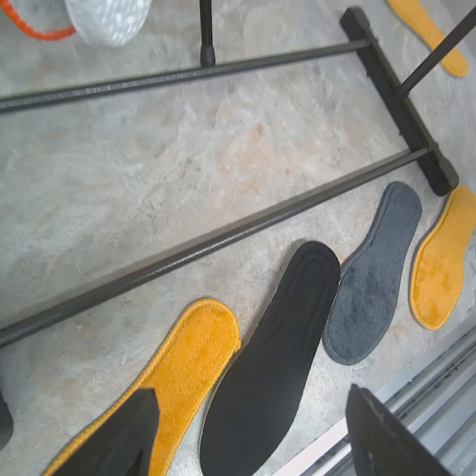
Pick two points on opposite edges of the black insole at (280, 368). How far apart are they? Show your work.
Real size ~ 7.2 cm
Edge pixels: (243, 349), (305, 381)
Size in pixels = sqrt((305 - 243)**2 + (381 - 349)**2) = 70 px
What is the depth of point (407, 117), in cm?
42.0
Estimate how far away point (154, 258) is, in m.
0.263
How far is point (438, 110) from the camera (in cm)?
48.3
